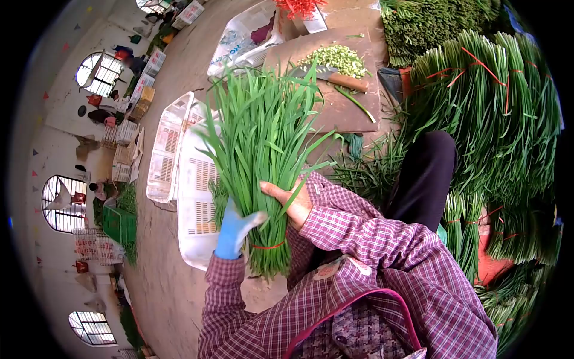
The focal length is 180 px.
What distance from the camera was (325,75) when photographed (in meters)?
0.454

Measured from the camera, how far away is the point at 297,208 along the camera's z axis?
30.6cm

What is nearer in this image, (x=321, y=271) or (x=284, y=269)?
(x=321, y=271)

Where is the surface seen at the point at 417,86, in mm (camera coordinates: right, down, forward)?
(564, -390, 589)

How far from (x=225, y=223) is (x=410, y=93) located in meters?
0.871

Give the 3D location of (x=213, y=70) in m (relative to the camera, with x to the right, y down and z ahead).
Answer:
(-0.419, -0.585, 0.841)

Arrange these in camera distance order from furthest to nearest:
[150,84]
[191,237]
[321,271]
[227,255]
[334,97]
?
[150,84]
[191,237]
[334,97]
[227,255]
[321,271]

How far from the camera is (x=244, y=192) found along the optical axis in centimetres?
32.1

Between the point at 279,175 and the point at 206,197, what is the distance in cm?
74.4

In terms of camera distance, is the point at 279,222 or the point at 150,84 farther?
the point at 150,84

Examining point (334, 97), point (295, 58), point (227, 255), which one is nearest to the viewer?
point (227, 255)

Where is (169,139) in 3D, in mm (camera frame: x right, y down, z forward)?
(-891, -268, 1143)

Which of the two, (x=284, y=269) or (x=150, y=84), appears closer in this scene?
(x=284, y=269)

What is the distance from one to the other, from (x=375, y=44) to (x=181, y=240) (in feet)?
4.279

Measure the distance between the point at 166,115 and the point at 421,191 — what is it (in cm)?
149.8

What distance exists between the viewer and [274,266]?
0.389 meters

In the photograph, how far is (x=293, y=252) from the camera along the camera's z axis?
0.482m

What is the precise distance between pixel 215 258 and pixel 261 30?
51.37 inches

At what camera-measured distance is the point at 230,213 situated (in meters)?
0.335

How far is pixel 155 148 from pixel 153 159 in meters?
0.088

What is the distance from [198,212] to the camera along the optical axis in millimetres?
860

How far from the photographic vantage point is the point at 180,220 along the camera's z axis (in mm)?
756

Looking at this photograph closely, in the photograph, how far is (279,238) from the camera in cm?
36.8
